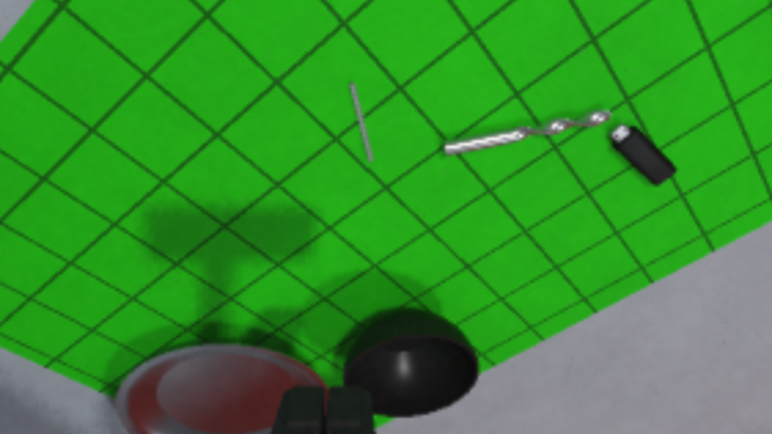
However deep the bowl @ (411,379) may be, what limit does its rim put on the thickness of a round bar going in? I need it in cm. 7.6 centimetres
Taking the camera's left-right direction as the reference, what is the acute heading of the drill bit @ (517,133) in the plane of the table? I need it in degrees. 9 deg
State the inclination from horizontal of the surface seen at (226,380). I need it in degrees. 0 deg
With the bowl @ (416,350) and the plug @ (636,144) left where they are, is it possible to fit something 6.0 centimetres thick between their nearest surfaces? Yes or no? Yes
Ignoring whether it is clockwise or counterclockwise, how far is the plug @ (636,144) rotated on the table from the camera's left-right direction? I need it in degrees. 42 deg
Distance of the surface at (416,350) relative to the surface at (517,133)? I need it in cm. 16.6 centimetres
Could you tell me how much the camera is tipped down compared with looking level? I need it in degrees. 51 deg
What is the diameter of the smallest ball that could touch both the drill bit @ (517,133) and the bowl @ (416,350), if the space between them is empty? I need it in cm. 9.5 centimetres
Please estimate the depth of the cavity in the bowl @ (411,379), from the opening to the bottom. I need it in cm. 3.6 centimetres
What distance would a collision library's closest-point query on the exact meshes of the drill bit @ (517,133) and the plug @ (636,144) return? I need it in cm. 0.7 centimetres
